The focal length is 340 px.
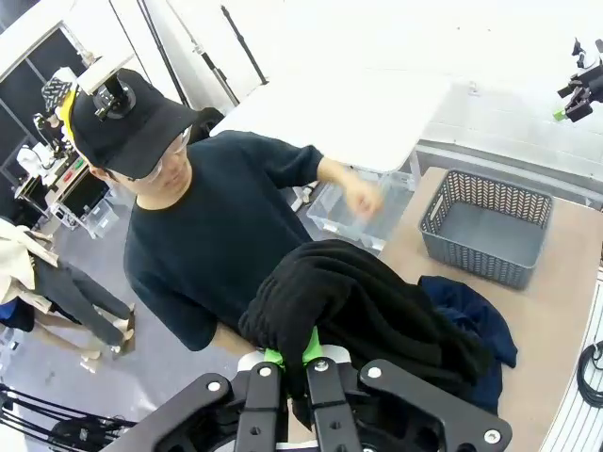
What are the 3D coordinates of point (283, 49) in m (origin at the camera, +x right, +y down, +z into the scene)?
(-0.137, -1.391, 2.382)

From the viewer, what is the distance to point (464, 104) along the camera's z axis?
1.813 metres

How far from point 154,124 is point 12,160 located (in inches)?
245.55

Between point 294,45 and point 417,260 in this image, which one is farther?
point 294,45

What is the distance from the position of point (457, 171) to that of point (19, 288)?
7.567 feet

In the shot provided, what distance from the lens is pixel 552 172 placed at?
168.9cm

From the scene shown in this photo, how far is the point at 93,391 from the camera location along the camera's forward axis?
2.164 m

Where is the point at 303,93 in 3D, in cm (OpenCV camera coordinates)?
(1.6, -69.4, 165.0)

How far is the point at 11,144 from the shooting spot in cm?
422.0

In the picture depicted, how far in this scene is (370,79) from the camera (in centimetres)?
150.2

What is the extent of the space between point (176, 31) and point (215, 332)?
3076 mm

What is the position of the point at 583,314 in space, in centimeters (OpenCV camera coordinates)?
(66.1, 20.0, 57.9)

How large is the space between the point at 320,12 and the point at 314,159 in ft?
5.241

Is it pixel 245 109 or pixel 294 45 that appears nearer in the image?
pixel 245 109

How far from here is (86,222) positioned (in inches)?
148.70

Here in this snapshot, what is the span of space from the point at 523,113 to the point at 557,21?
2.075 feet

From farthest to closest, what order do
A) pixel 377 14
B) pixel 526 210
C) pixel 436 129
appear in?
pixel 436 129, pixel 377 14, pixel 526 210

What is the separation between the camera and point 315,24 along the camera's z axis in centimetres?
199.8

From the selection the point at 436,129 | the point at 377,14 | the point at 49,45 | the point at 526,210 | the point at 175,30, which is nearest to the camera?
the point at 526,210

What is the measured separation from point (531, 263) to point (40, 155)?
205.41 inches

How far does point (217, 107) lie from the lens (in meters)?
3.535

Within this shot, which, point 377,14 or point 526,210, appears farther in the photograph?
point 377,14

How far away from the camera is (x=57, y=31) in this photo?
4.087 meters
